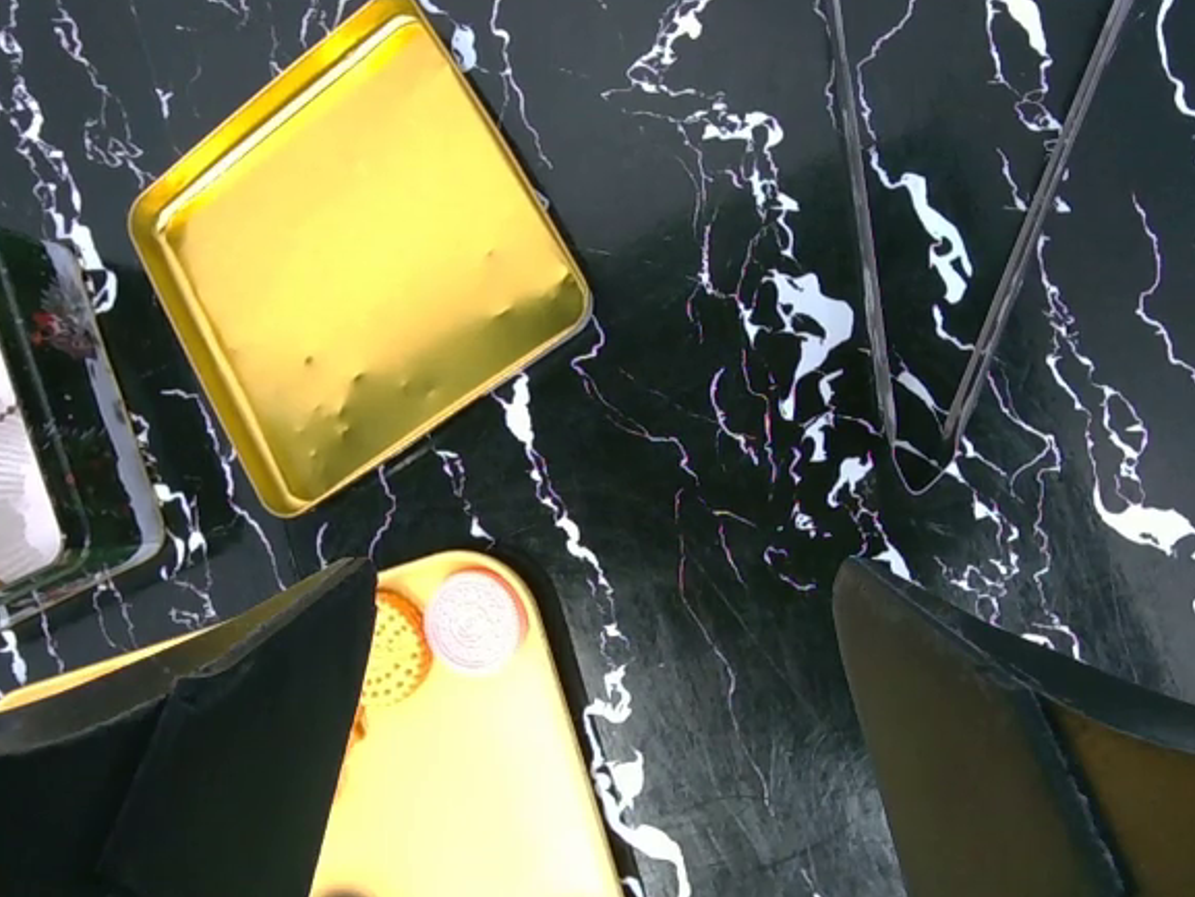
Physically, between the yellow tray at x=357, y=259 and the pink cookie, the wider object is the yellow tray.
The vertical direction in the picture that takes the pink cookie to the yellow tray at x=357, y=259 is up.
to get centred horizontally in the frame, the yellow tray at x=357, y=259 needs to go right.
